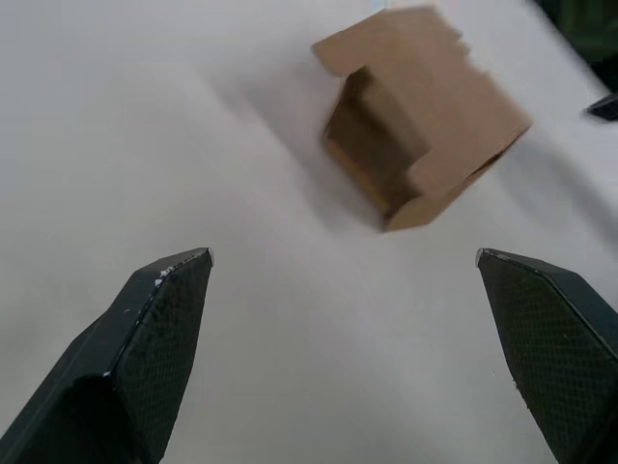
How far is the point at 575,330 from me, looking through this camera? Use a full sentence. The estimated depth of the point at 575,330 from the camera is 6.3 cm.
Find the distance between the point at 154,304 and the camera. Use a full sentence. The camera depth at the point at 154,304 is 6.6 cm.
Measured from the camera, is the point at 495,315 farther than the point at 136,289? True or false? true
